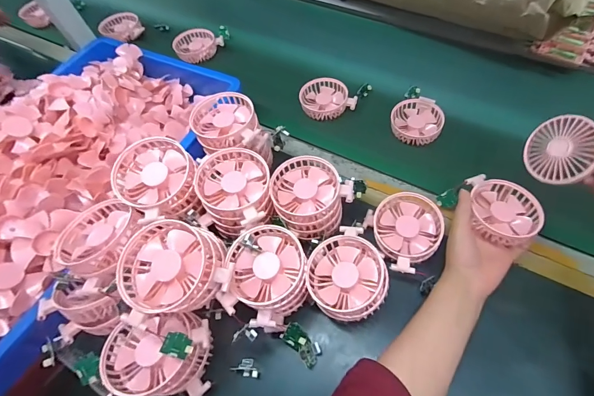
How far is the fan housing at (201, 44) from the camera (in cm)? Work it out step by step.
Edge pixels: (171, 45), (224, 45)
True span ≈ 11.9 cm
Span in the image = 224 - 171 = 53 px
Focal length ≈ 340 px
Depth = focal length · true span / span in the image = 340 · 11.9 / 53 = 76.3 cm
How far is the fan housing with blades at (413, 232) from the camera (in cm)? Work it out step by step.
Edge pixels: (408, 192), (408, 273)
True span ≈ 10.9 cm
Span in the image = 273 - 192 = 81 px
Depth = focal length · true span / span in the image = 340 · 10.9 / 81 = 45.8 cm
